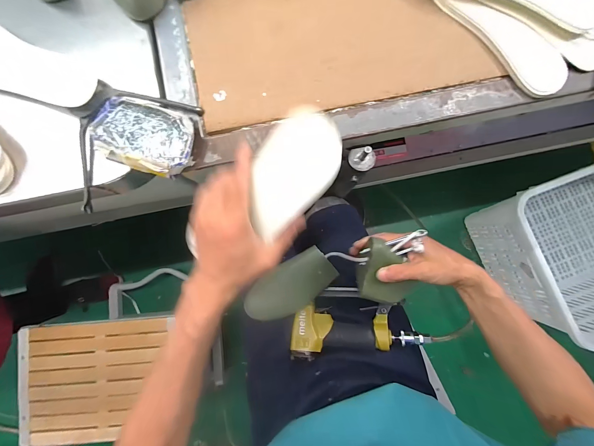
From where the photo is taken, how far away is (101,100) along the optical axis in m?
0.348

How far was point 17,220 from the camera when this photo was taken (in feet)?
2.593

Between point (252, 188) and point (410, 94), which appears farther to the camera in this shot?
point (410, 94)

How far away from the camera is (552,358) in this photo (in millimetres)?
328

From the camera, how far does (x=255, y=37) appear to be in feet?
1.181

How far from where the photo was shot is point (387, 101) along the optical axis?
358mm

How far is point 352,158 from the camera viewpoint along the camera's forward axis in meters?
0.384

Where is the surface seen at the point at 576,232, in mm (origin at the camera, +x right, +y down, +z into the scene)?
(1157, 41, 1110)

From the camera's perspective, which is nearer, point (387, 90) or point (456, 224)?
point (387, 90)

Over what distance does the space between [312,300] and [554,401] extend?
337 mm

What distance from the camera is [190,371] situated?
0.291 m

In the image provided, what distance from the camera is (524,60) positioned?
351 millimetres

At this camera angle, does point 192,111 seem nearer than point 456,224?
Yes

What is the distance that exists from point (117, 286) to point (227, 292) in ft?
3.091

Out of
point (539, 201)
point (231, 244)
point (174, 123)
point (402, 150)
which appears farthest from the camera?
point (539, 201)

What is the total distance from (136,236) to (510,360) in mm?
1233

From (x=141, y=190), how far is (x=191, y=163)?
2.647ft

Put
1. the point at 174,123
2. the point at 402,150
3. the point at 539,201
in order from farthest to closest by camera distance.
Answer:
the point at 539,201, the point at 402,150, the point at 174,123

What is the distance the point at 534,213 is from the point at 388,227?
607mm

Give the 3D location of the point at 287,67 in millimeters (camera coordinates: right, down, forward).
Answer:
(-13, -207, 358)

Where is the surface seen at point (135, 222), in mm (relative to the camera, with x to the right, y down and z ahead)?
(-676, -3, 1122)

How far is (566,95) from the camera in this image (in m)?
0.357

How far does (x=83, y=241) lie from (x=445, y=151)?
1.348 m
